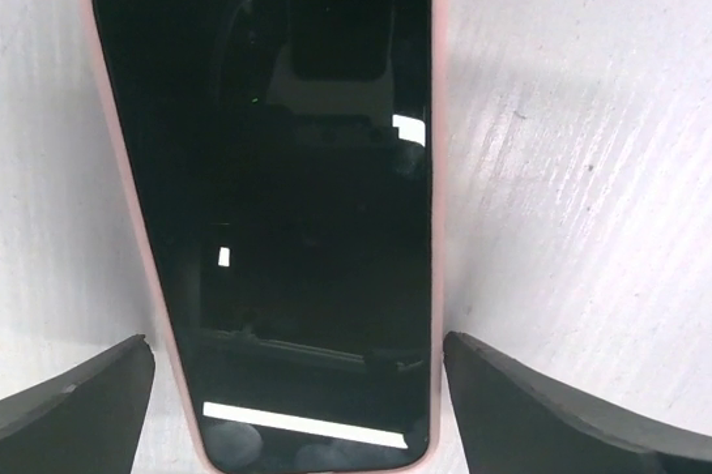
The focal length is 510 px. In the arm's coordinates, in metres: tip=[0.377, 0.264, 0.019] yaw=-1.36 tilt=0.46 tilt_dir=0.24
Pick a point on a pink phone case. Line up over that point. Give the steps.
Pink phone case: at (439, 48)
Spot straight below the gripper: (298, 345)
Error right in the image ≈ 0.032 m
Error up in the image ≈ 0.079 m
Image right, in the arm's axes = (cos(yaw), sin(yaw)) = (cos(-1.36), sin(-1.36)) = (0.209, -0.978)
Image up, in the arm's axes = (-sin(yaw), cos(yaw)) = (0.978, 0.209)
Move = error right * image right + error up * image up = 0.032 * (0.209, -0.978) + 0.079 * (0.978, 0.209) = (0.084, -0.015) m
New position = tip + move = (0.377, 0.264) + (0.084, -0.015) = (0.461, 0.249) m
Length of the move = sqrt(0.084^2 + (-0.015)^2) = 0.085 m
Lined up already (within 0.02 m)? 0.085 >= 0.02, so no
